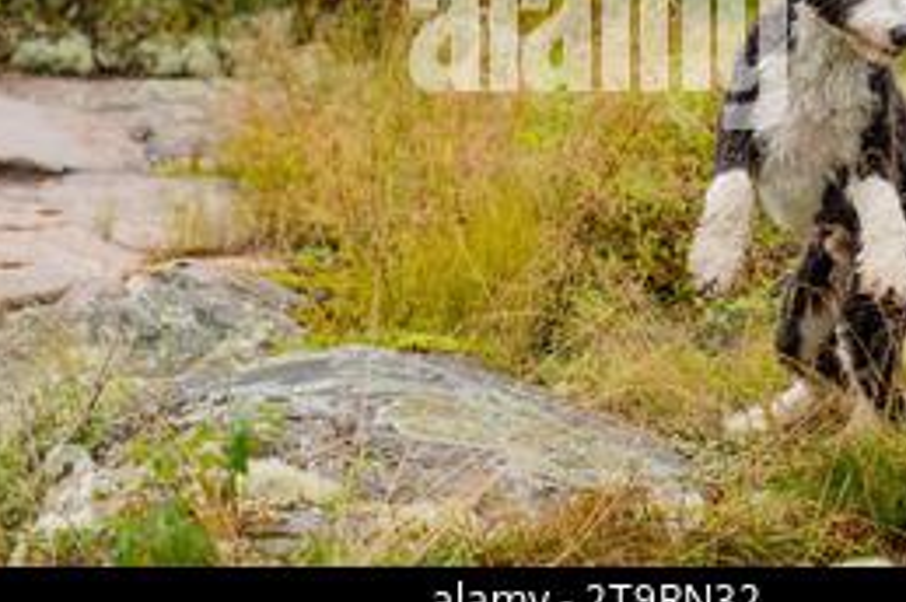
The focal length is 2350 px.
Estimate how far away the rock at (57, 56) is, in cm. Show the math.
Endpoints: (9, 56), (94, 56)
Actual span ≈ 34.4 cm
Span in the image = 94 - 9 = 85 px
Depth = focal length × actual span / span in the image = 2350 × 34.4 / 85 = 951.1 cm
